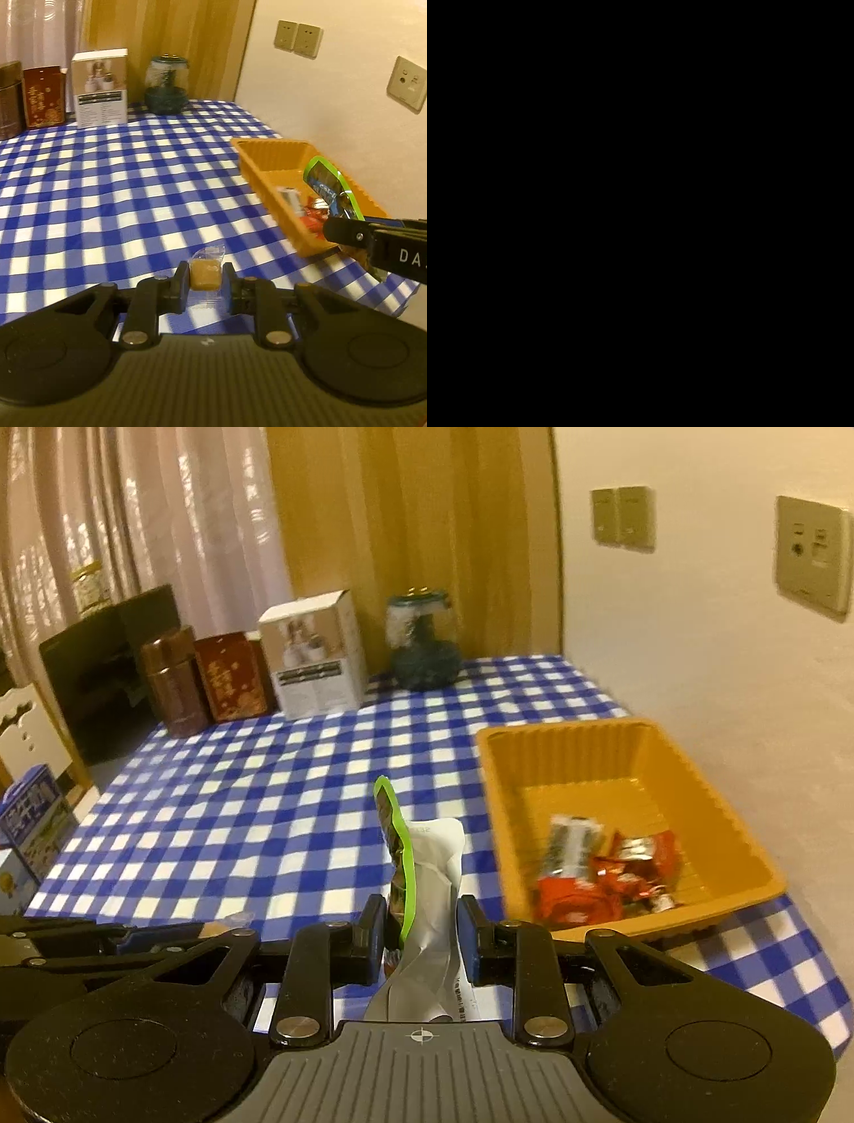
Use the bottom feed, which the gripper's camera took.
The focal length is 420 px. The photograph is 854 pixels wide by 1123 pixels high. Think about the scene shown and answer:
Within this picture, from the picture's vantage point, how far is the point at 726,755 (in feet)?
1.227

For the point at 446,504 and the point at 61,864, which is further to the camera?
the point at 446,504

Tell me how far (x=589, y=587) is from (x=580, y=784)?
0.391 m

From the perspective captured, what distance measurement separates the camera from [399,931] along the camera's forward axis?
12.4cm

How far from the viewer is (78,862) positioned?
0.423 meters

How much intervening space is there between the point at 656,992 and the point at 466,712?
1.931 ft

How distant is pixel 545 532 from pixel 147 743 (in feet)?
2.838

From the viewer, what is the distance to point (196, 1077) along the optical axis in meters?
0.039

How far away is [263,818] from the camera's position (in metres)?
0.474

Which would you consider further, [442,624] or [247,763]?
[442,624]

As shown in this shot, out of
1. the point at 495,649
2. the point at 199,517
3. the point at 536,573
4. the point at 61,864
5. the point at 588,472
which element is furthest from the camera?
the point at 199,517

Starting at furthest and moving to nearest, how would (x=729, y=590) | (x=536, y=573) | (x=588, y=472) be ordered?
1. (x=536, y=573)
2. (x=588, y=472)
3. (x=729, y=590)

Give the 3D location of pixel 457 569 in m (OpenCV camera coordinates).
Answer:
(0.056, -0.376, 0.711)

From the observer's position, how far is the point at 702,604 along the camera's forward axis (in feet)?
1.200

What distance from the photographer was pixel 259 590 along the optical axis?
1456mm

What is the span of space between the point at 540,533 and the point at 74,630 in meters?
1.056

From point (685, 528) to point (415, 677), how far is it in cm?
47.8

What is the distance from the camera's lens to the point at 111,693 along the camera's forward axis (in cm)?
82.0

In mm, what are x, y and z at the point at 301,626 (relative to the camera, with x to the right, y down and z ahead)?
(-191, -230, 603)

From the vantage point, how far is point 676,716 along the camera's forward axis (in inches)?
18.21

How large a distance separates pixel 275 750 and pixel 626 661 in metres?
0.542

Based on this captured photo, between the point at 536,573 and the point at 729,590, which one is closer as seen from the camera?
the point at 729,590

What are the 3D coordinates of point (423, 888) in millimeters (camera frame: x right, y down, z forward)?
(-1, 37, 135)
